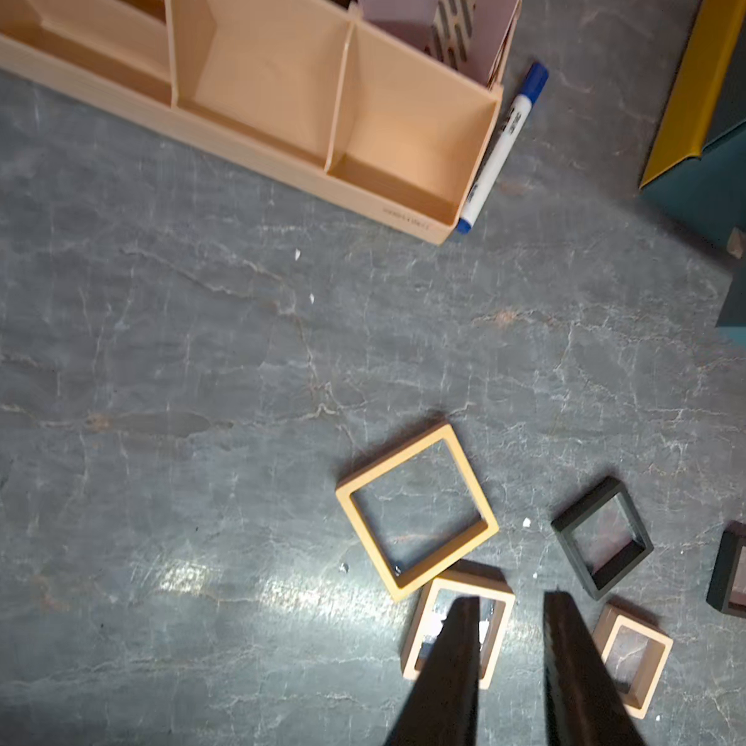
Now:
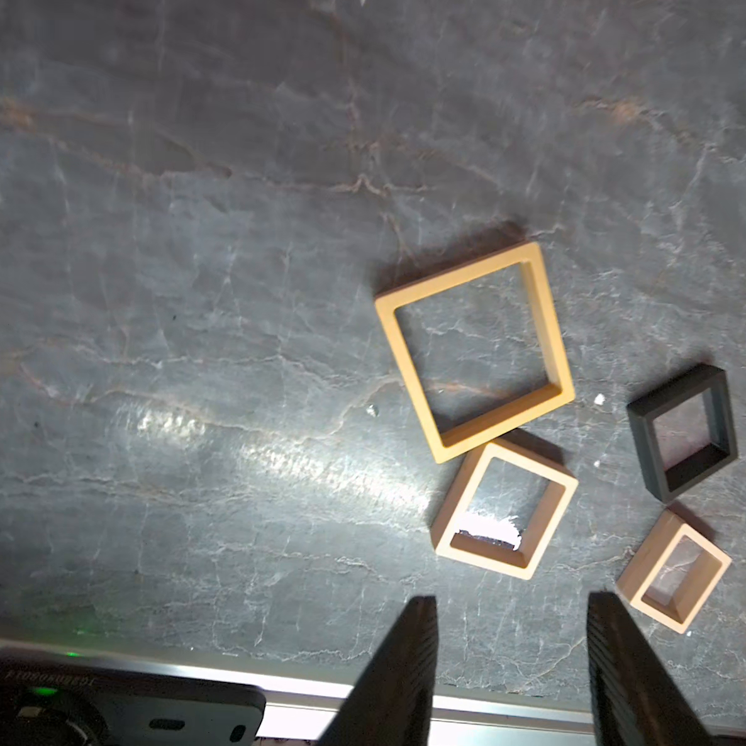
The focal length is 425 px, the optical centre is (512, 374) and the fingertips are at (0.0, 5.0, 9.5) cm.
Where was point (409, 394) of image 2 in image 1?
[368, 552]
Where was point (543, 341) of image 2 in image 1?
[469, 489]
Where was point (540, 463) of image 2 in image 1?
[480, 586]
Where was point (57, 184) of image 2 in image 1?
[122, 459]
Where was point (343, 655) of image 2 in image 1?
out of view
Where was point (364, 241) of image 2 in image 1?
[326, 447]
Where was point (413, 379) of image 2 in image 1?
[369, 540]
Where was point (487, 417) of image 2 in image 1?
[432, 557]
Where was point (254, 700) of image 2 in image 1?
out of view
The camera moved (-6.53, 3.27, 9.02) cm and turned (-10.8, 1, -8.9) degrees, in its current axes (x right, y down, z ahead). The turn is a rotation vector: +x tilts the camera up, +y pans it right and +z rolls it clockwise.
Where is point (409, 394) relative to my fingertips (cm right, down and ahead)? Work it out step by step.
Match in image 1: (368, 552)
Lens distortion: small
Without the rotation = (368, 552) rotated by (10.8, -1, 8.9) degrees = (349, 442)
Disparity in x = 349 - 409 = -60 px
Pixels from centre = 349 - 512 = -163 px
Depth = (focal length · move right - pixels from centre · move ahead) / disparity = (425 · (-6.53) - (-163) · 9.02) / (-60) = (-2775.25 - (-1470.26)) / (-60) = -1304.99 / (-60) = 21.7 cm
Right of the camera = (x - centre x) · depth / focal length = (409 - 512) · 21.7 / 425 = -5.3 cm
Down from the camera = (y - centre y) · depth / focal length = (394 - 374) · 21.7 / 425 = 1.0 cm
Offset = (right, down, depth) - fingertips = (-5.3, 1.0, 21.7) - (0.0, 5.0, 9.5) = (-5.3, -4.0, 12.2) cm
If I closed now, would that point be between the fingertips? no
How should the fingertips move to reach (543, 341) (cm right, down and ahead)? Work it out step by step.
Match in image 1: (469, 489)
Lens distortion: small
Without the rotation = (469, 489) rotated by (10.8, -1, 8.9) degrees = (452, 398)
Disparity in x = 452 - 543 = -91 px
Pixels from centre = 452 - 512 = -60 px
Depth = (focal length · move right - pixels from centre · move ahead) / disparity = (425 · (-6.53) - (-60) · 9.02) / (-91) = (-2775.25 - (-541.2)) / (-91) = -2234.05 / (-91) = 24.6 cm
Right of the camera = (x - centre x) · depth / focal length = (543 - 512) · 24.6 / 425 = 1.8 cm
Down from the camera = (y - centre y) · depth / focal length = (341 - 374) · 24.6 / 425 = -1.9 cm
Offset = (right, down, depth) - fingertips = (1.8, -1.9, 24.6) - (0.0, 5.0, 9.5) = (1.8, -6.9, 15.1) cm
If I closed now, would that point be between the fingertips? no
